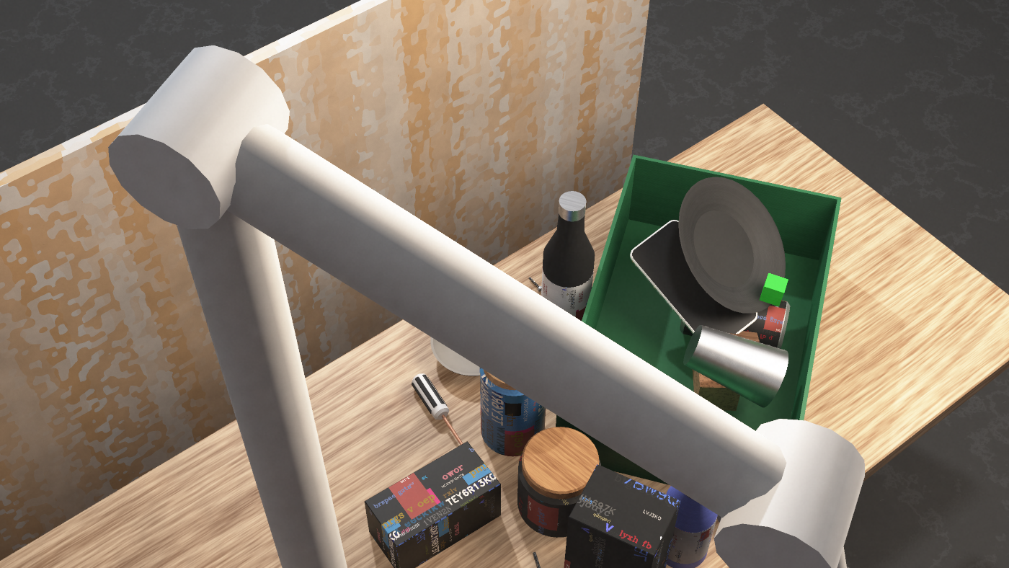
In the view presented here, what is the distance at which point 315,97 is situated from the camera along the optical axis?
166.6 centimetres

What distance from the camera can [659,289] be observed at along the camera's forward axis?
1560 millimetres

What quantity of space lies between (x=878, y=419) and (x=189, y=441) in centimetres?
101.0

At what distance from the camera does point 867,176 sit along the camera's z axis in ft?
9.063

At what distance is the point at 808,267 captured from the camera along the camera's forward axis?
1688mm

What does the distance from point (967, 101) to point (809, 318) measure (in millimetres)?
1493

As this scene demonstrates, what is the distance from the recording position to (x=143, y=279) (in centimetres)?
168.0

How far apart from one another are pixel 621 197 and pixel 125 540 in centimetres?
69.9

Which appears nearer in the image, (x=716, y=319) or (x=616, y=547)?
(x=616, y=547)

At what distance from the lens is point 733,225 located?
1585 millimetres

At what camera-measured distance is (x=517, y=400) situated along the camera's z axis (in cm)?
141.8

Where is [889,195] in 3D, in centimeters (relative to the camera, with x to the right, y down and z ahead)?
(79.9, -18.3, 272.9)

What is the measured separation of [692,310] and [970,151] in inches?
59.42

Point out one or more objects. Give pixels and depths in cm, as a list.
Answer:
- jar [553,478]: 138.6 cm
- block [773,290]: 153.6 cm

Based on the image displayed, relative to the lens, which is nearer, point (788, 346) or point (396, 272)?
point (396, 272)

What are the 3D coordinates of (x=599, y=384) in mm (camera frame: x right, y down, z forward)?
(53, 56, 738)

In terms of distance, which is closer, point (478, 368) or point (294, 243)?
point (294, 243)

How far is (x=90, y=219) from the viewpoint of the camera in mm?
1555
